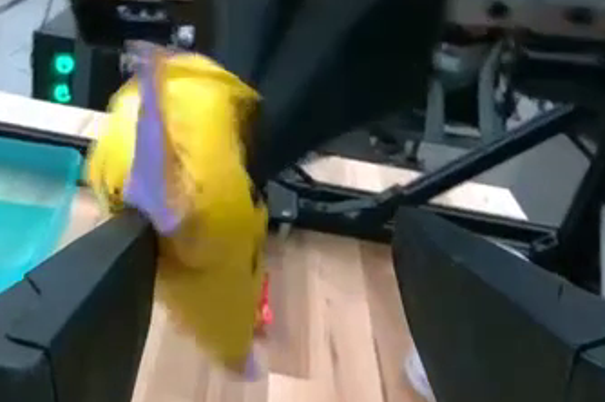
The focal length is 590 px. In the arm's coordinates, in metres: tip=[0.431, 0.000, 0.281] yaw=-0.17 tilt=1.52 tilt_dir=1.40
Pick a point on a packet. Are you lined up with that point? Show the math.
Packet: at (191, 191)
Spot straight below the gripper: below the picture
Offset right in the picture ≈ -0.018 m
Offset up in the picture ≈ -0.002 m
Picture right, in the arm's axes = (cos(yaw), sin(yaw)) = (cos(-0.17), sin(-0.17)) = (0.986, -0.169)
Picture up, in the arm's axes = (-sin(yaw), cos(yaw)) = (0.169, 0.986)
Move = offset right * picture right + offset up * picture up = -0.018 * (0.986, -0.169) + (-0.002) * (0.169, 0.986) = (-0.018, 0.001) m
New position = tip + move = (0.431, 0.000) + (-0.018, 0.001) = (0.413, 0.001) m
Distance to move = sqrt((-0.018)^2 + 0.001^2) = 0.018 m
Lined up (within 0.02 m)? 0.018 < 0.02, so yes
